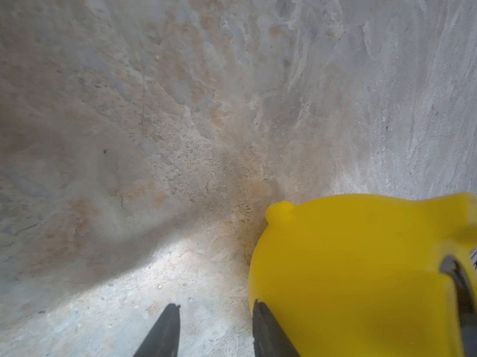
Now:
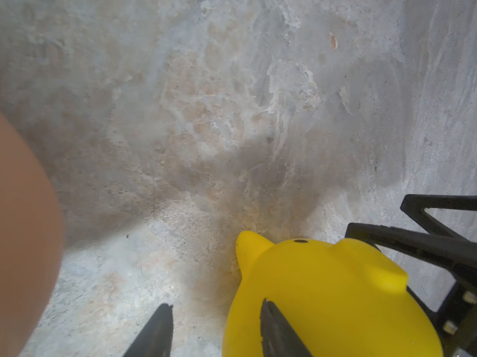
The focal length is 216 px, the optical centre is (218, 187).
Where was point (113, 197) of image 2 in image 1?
[87, 90]
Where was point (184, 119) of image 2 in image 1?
[188, 3]
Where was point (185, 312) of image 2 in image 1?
[175, 264]
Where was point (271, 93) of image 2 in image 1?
[293, 2]
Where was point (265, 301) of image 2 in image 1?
moved
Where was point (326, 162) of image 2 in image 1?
[342, 108]
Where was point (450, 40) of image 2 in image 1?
[467, 1]
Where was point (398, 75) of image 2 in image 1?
[418, 26]
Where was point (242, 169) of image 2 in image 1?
[253, 93]
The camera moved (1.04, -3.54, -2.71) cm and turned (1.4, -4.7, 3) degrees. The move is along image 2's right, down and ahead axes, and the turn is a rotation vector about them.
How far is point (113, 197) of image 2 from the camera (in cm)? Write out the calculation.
Same point in image 1: (87, 90)
Lens distortion: small, but non-square pixels can throw off triangulation
Estimated depth ~ 11.5 cm
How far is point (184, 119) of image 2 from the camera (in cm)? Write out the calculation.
Same point in image 1: (188, 3)
Lens distortion: small, but non-square pixels can throw off triangulation
Estimated depth ~ 12.3 cm
